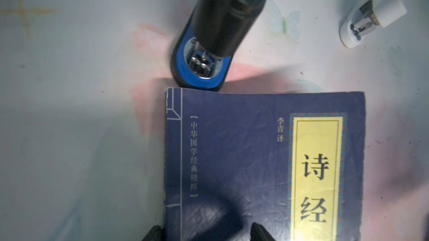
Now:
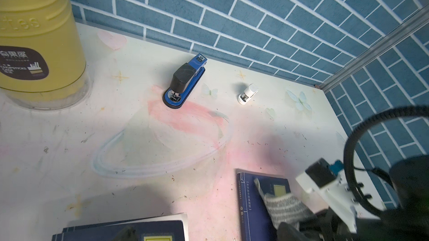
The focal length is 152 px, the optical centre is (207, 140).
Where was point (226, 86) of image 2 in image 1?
[318, 1]
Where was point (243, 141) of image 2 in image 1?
hidden
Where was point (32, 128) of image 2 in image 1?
out of view
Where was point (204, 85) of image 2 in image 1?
[271, 7]
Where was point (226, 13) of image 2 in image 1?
out of view
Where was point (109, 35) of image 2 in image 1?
out of view
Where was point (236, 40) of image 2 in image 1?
out of view
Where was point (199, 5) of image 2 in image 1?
out of view
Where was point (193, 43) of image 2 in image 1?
out of view
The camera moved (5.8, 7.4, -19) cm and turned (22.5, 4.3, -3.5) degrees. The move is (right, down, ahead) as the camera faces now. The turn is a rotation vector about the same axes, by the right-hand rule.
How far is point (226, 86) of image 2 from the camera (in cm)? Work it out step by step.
Match in image 1: (318, 1)
Lens distortion: small, but non-square pixels can throw off triangulation
Depth by eye: about 39.9 cm
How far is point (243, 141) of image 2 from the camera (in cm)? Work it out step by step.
Match in image 1: hidden, so can't triangulate
Depth by eye: about 34.8 cm
